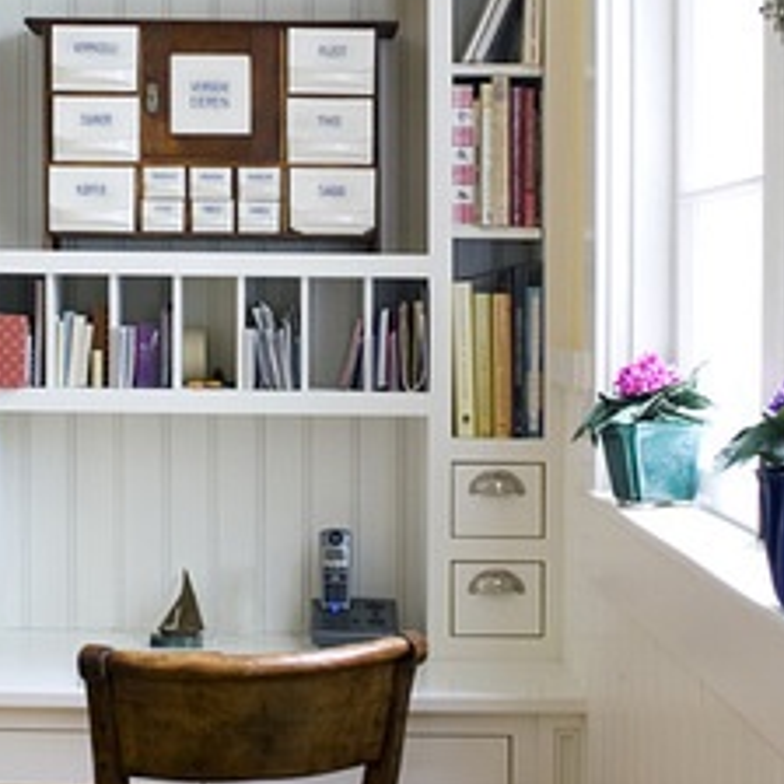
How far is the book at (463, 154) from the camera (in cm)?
282.2
